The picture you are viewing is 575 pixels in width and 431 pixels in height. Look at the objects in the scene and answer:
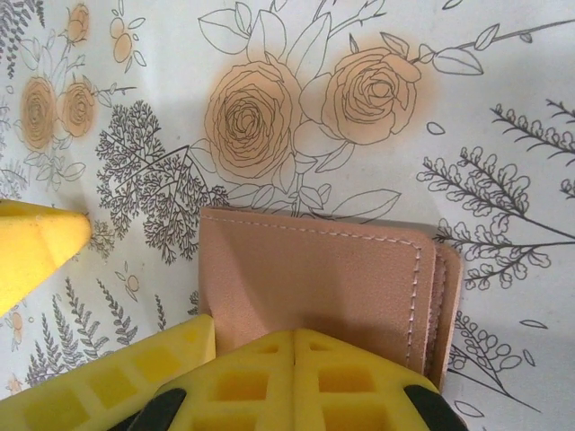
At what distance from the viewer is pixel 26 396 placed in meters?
0.073

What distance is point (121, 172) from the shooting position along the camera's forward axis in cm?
15.5

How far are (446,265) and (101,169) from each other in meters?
0.151

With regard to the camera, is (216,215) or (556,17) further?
(216,215)

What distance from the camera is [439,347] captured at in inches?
3.45

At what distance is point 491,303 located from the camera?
0.083m

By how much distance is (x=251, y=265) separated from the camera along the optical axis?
11.1 cm

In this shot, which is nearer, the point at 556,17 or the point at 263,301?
the point at 556,17

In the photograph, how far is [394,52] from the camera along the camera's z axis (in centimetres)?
9.2

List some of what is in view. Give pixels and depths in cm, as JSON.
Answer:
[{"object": "card holder", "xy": [305, 278], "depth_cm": 10.2}]

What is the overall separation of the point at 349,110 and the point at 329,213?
0.098 feet

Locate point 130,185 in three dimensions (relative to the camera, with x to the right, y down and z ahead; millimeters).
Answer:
(-69, -13, 152)

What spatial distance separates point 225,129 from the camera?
0.403 feet

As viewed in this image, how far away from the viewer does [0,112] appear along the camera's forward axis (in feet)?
0.702

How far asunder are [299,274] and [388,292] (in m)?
0.026

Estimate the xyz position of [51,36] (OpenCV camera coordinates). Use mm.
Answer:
(-123, -92, 179)

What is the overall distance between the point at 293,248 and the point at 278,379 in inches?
1.67

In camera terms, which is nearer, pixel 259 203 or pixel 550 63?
pixel 550 63
